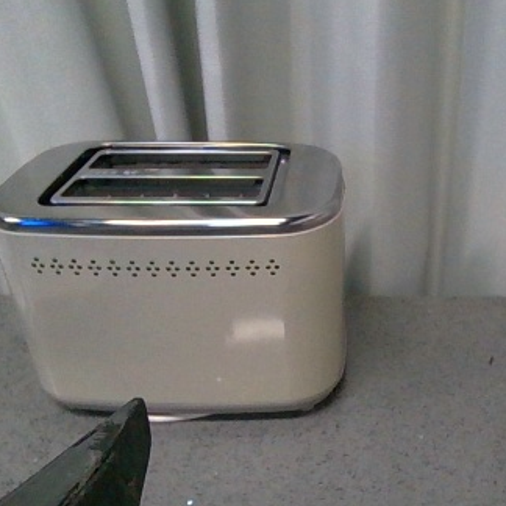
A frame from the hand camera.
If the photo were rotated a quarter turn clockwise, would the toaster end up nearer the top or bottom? top
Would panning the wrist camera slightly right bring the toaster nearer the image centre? no
